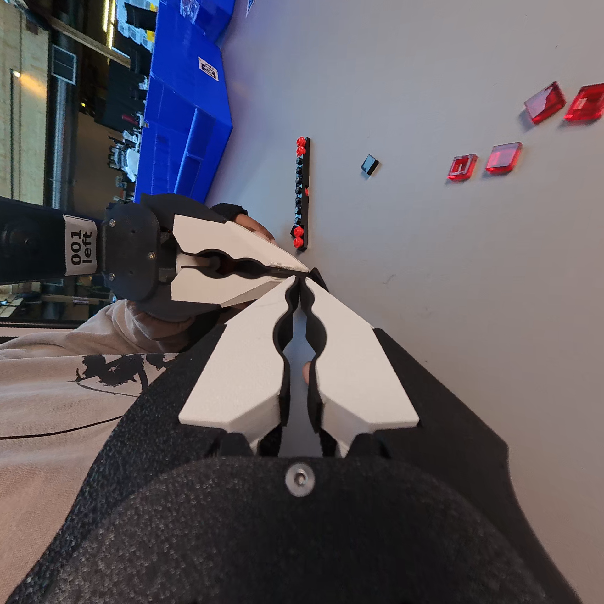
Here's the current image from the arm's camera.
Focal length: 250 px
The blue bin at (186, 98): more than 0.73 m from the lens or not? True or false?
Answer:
False.
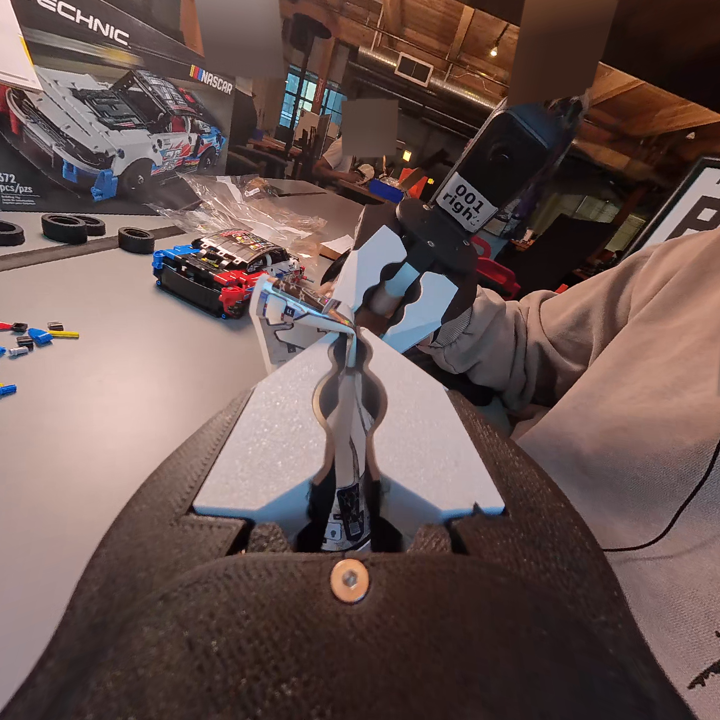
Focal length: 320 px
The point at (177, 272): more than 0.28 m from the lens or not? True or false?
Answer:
True.
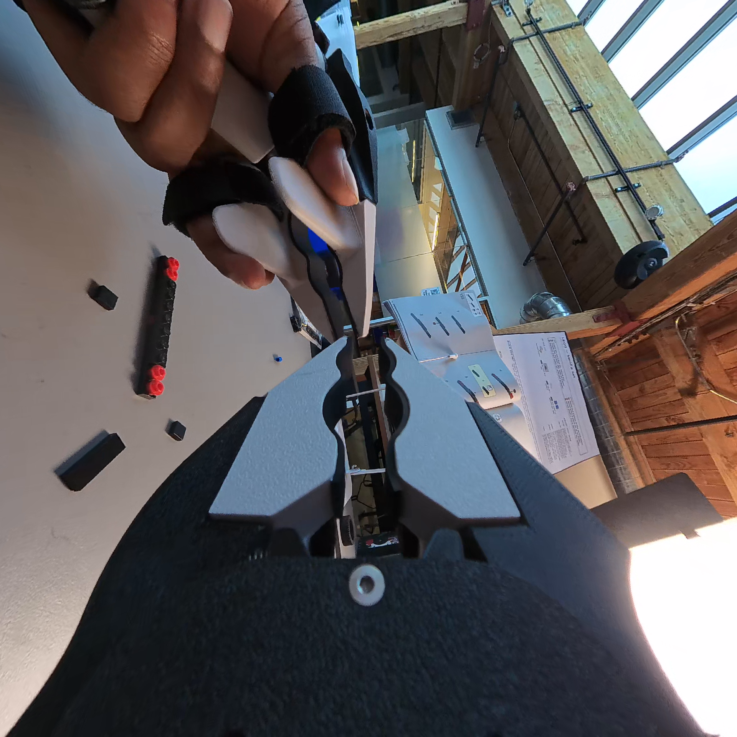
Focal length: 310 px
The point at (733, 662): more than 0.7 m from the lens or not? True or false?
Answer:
False.
